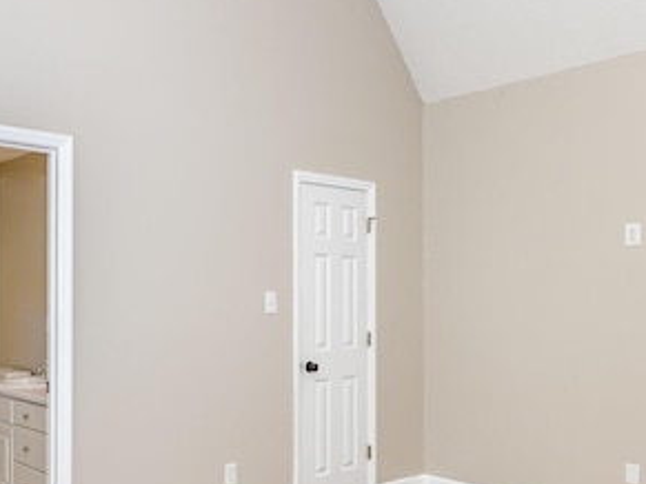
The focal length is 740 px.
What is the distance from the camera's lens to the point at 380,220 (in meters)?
5.19

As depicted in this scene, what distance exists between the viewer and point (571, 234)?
4.88m

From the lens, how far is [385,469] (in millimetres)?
5109

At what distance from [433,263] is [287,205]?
1506mm

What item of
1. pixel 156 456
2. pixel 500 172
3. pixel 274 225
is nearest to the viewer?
pixel 156 456

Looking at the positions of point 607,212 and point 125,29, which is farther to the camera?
point 607,212

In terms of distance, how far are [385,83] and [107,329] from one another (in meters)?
2.76

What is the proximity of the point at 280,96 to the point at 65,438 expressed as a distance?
235 cm

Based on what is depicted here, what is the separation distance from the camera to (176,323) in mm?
3792

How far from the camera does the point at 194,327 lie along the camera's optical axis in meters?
3.88

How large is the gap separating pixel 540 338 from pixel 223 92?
2.55 m

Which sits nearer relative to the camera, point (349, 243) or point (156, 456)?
point (156, 456)

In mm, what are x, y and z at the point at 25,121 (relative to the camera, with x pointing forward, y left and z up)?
(3217, 1357, 557)

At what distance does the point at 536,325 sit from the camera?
16.4 feet

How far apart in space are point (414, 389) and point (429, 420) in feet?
0.86

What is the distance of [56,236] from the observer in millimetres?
3297

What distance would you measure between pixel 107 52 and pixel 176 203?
0.83m

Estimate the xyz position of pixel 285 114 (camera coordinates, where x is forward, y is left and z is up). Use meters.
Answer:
(4.49, 0.24, 0.76)

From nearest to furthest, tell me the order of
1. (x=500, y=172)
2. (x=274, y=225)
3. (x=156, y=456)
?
(x=156, y=456) → (x=274, y=225) → (x=500, y=172)

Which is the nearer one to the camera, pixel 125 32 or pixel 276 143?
pixel 125 32

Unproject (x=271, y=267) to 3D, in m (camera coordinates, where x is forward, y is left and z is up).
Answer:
(4.35, 0.31, -0.15)

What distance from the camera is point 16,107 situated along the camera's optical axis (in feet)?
10.5

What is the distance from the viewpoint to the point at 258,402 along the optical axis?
13.9ft
